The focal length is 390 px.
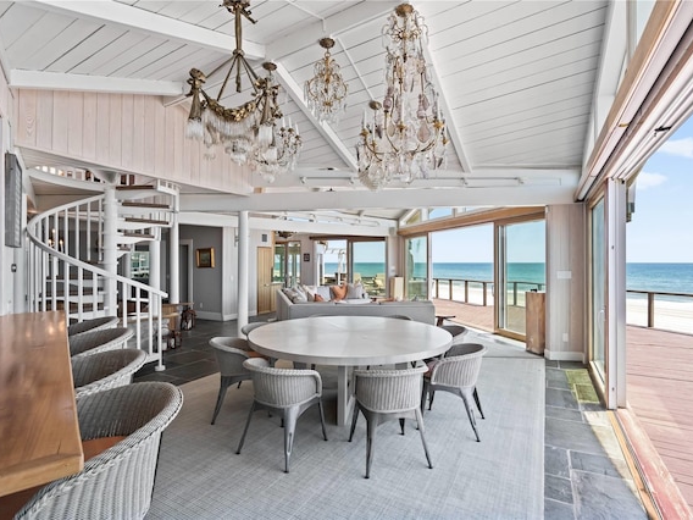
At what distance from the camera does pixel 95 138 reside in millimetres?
3912

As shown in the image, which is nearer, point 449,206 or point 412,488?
point 412,488

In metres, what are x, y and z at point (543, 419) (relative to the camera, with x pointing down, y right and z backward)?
(1.36, 1.69, -3.25)

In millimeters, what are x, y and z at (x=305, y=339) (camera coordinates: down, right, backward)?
(642, -326, -3106)

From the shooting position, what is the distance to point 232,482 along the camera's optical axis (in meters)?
2.35

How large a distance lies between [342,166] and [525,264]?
11.3 feet

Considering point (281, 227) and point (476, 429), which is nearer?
point (476, 429)

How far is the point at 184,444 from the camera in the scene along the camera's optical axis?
9.25ft

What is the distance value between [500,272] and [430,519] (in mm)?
5421

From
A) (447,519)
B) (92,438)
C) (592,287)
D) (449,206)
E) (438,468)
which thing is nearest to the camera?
(92,438)

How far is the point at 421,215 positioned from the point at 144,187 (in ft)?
21.6

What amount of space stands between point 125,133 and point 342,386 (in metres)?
3.49

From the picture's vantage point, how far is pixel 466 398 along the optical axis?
2.89 m

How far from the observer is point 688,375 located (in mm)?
3855

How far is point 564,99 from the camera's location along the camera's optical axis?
12.3 ft

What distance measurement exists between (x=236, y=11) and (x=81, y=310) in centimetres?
361

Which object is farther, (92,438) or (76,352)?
(76,352)

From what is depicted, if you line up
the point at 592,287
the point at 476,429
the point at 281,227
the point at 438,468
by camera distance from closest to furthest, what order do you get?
1. the point at 438,468
2. the point at 476,429
3. the point at 592,287
4. the point at 281,227

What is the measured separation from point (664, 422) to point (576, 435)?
2.57ft

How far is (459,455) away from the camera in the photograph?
2640 mm

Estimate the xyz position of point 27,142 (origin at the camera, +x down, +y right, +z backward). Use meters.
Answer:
(-0.99, -2.67, -3.31)

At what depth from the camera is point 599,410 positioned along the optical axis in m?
3.39

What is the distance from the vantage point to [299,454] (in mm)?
2669
